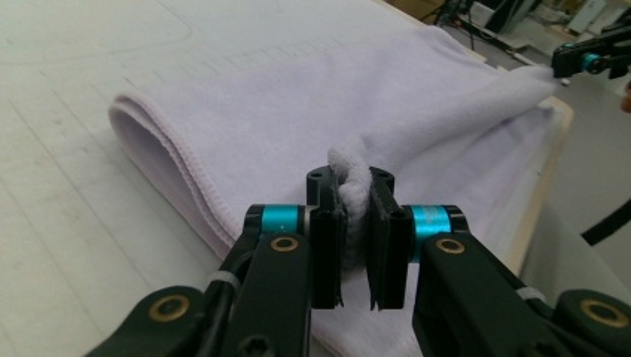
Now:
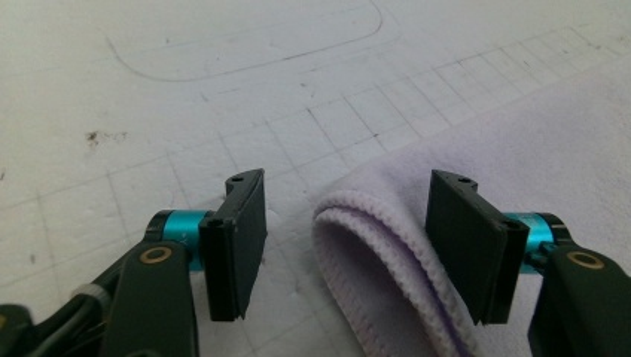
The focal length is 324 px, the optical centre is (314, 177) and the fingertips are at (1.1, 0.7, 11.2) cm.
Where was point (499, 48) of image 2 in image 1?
[277, 47]
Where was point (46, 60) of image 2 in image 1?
out of view
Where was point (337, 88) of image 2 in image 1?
[150, 68]
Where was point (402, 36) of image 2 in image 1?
[205, 41]
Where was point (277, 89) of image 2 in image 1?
[102, 69]
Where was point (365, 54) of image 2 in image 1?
[174, 50]
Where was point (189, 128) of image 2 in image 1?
[29, 88]
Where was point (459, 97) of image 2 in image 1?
[239, 70]
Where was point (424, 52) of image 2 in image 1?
[220, 49]
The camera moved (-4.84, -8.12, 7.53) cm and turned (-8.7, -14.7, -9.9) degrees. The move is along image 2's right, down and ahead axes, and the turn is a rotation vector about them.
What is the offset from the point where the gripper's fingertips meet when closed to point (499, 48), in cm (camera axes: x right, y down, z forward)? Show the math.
Match in image 1: (277, 47)
Lens distortion: small
Corrected for the turn = (277, 47) rotated by (8.7, 14.7, 9.9) degrees = (390, -14)
Parallax in x = 390 - 499 = -109 px
Pixels from centre = 390 - 314 = 76 px
Depth = (focal length * move right - pixels from centre * move ahead) / parallax = (324 * (-4.84) - 76 * 7.53) / (-109) = (-1568.16 - 572.28) / (-109) = -2140.44 / (-109) = 19.6 cm
Right of the camera = (x - centre x) * depth / focal length = (499 - 314) * 19.6 / 324 = 11.2 cm
Down from the camera = (y - centre y) * depth / focal length = (48 - 177) * 19.6 / 324 = -7.8 cm
From the fingertips = (right, down, depth) - fingertips = (11.2, -7.8, 19.6) - (1.1, 0.7, 11.2) = (10.1, -8.5, 8.4) cm
Between the fingers? no
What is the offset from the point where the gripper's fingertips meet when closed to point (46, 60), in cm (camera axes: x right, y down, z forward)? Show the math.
Match in image 1: out of view, so can't triangulate
Depth ≈ 12.7 cm
Right of the camera = (x - centre x) * depth / focal length = (46 - 314) * 12.7 / 324 = -10.5 cm
Down from the camera = (y - centre y) * depth / focal length = (60 - 177) * 12.7 / 324 = -4.6 cm
From the fingertips = (right, down, depth) - fingertips = (-10.5, -4.6, 12.7) - (1.1, 0.7, 11.2) = (-11.6, -5.3, 1.5) cm
Between the fingers? no
